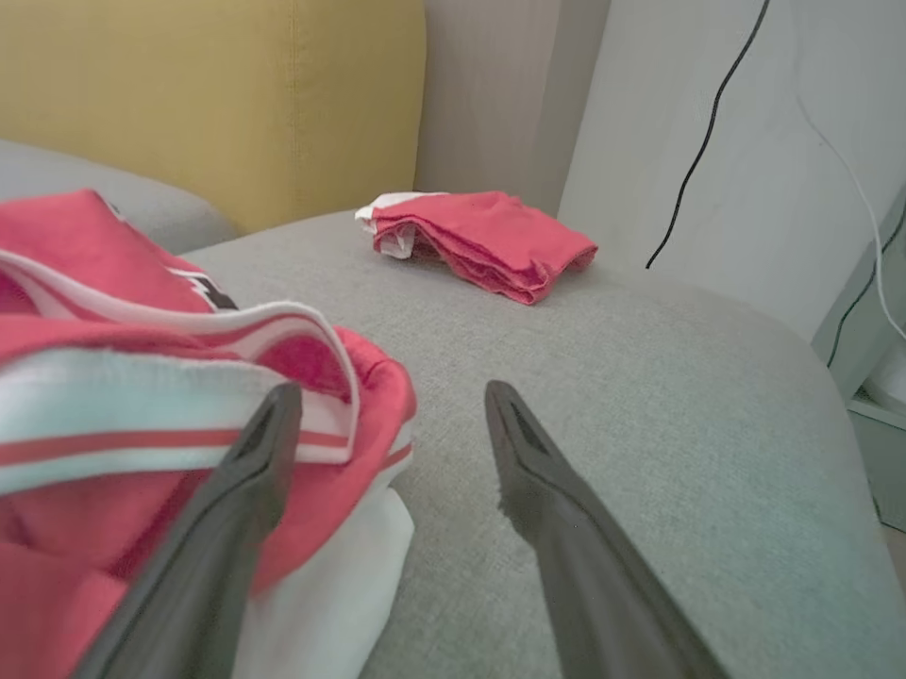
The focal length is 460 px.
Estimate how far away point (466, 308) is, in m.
0.292
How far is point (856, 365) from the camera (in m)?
0.742
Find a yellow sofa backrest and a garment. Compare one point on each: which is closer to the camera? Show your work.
Yellow sofa backrest: pixel (244, 100), depth ≈ 56.4 cm
Garment: pixel (505, 246), depth ≈ 32.3 cm
Depths: 32.3 < 56.4
Closer to the camera: garment
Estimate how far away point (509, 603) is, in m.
0.133
